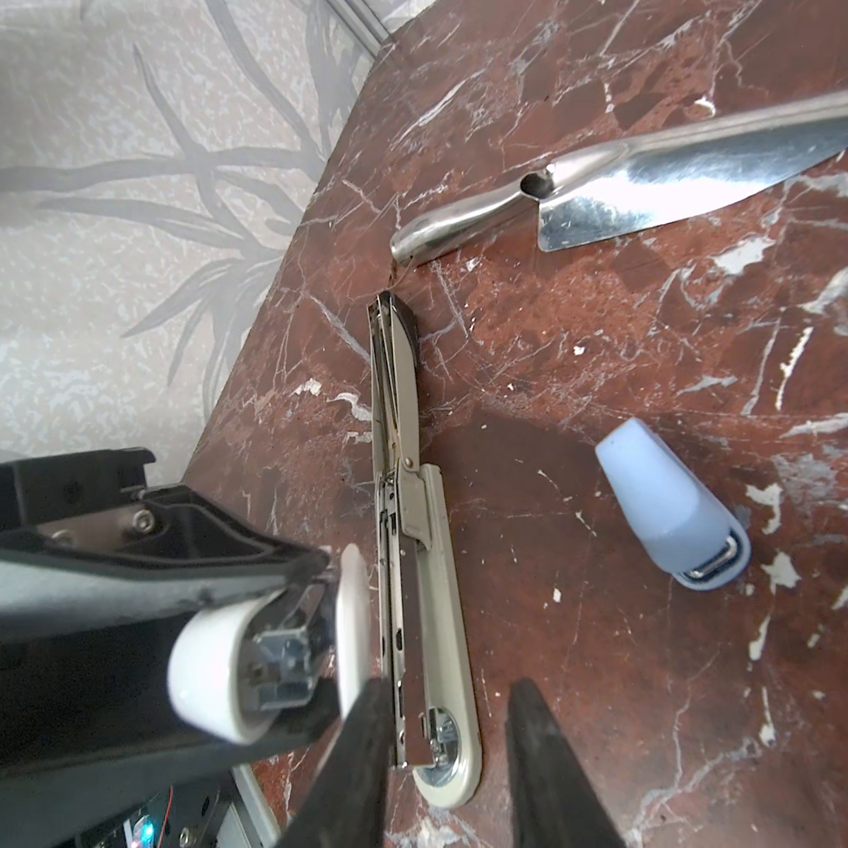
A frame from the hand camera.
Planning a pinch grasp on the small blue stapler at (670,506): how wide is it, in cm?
About 2.6 cm.
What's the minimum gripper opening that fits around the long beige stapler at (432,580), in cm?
I'd put it at 3.9 cm.
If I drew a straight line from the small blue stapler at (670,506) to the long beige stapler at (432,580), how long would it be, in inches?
That's roughly 5.3 in.
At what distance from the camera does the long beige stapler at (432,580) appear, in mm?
Maybe 249 mm.
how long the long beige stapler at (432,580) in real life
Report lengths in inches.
11.0 in or so.
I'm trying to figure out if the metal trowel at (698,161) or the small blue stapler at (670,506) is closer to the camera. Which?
The closer one is the small blue stapler.
